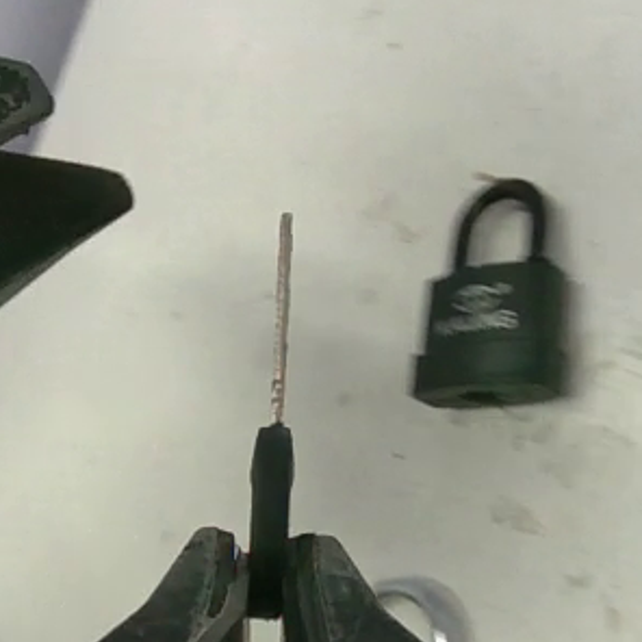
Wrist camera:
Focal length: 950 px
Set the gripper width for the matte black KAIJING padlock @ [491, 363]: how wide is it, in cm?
roughly 5 cm
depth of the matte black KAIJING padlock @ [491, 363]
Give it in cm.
Around 33 cm.
